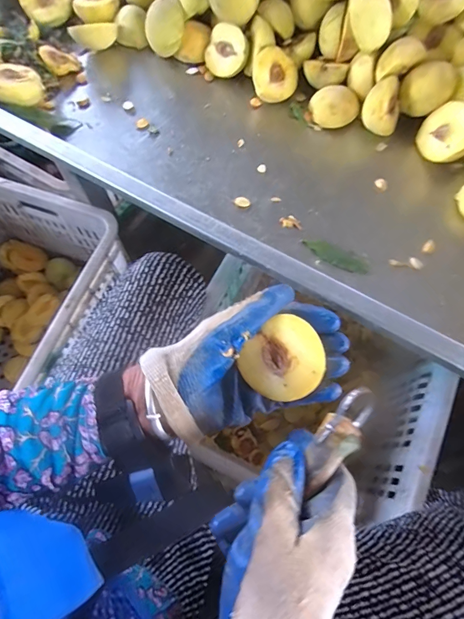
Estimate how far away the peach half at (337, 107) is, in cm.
49.3
